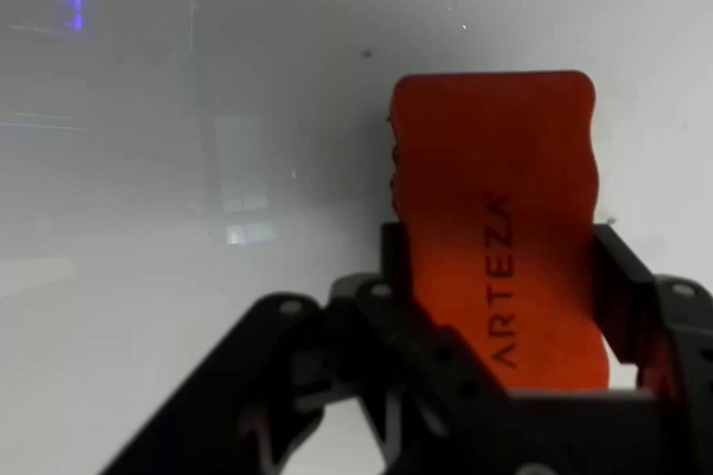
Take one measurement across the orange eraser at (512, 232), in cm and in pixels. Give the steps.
Real span ≈ 4.8 cm
Opposite edges: (407, 238), (590, 228)
Span in pixels = sqrt((590 - 407)^2 + (238 - 228)^2) = 183 px
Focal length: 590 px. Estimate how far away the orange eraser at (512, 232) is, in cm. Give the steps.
Depth = focal length * real span / span in pixels = 590 * 4.8 / 183 = 15.5 cm
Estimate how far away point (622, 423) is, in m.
0.090
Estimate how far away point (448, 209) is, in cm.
15.1
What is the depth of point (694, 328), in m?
0.105
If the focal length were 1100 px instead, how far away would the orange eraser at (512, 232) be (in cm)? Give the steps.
Depth = focal length * real span / span in pixels = 1100 * 4.8 / 183 = 28.9 cm
